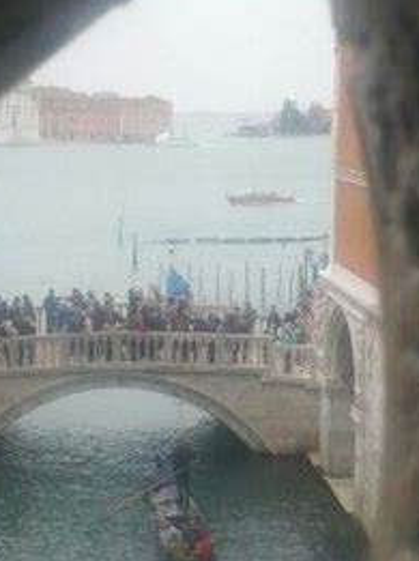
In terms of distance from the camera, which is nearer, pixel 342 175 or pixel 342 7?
pixel 342 7

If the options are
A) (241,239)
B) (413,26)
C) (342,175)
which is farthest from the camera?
(241,239)

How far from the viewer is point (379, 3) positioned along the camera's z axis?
1181 millimetres

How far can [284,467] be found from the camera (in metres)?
20.3

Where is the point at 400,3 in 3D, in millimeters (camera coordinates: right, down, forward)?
(151, -220, 1149)

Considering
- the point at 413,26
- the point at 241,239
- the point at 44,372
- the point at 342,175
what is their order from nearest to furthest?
the point at 413,26
the point at 342,175
the point at 44,372
the point at 241,239

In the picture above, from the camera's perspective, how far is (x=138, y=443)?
23.2 meters

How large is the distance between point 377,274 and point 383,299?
0.09ft

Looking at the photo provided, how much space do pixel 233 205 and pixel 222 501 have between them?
182 feet

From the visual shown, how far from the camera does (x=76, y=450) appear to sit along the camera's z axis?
22.6 meters

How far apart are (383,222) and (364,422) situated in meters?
14.8

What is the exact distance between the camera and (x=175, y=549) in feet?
51.0

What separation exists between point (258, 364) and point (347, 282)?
4.83 meters

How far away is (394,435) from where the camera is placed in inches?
47.8

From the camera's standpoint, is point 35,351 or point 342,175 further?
point 35,351

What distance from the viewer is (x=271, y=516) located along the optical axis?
18492mm

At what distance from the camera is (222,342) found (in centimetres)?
2093

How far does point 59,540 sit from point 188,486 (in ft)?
5.77

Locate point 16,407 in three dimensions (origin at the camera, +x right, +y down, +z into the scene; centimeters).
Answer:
(-271, 178, 2001)

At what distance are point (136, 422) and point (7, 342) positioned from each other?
17.9ft

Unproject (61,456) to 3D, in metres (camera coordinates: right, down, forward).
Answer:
(-2.27, 2.70, 21.88)

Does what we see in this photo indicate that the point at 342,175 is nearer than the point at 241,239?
Yes

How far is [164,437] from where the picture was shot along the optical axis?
2362 cm
